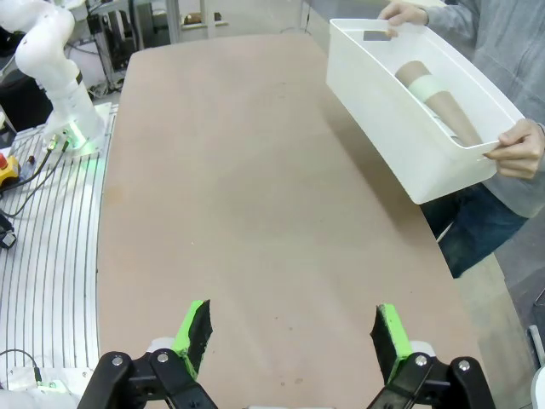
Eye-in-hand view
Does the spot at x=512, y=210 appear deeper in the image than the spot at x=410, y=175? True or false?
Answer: true
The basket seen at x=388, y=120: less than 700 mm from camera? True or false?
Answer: true
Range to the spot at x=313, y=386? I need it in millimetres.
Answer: about 383 mm
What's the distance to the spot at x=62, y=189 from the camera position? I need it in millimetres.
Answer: about 705 mm
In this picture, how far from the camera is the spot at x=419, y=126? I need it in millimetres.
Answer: about 368 mm
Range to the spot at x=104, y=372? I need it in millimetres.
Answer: about 76 mm
